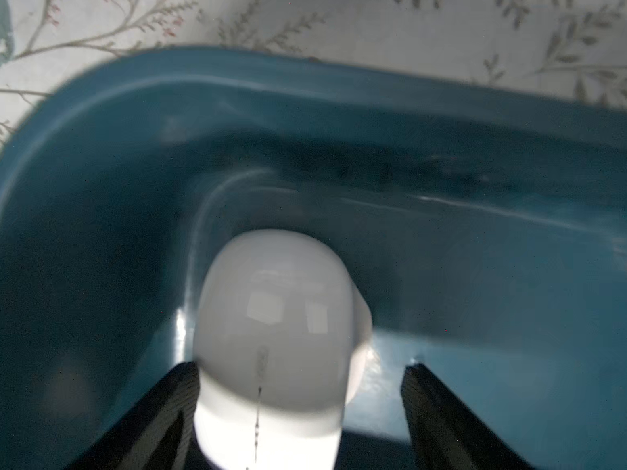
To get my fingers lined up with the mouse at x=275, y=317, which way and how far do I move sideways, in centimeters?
Left by 1.0 centimetres.
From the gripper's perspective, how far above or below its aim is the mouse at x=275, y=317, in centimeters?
Up by 2.3 centimetres.
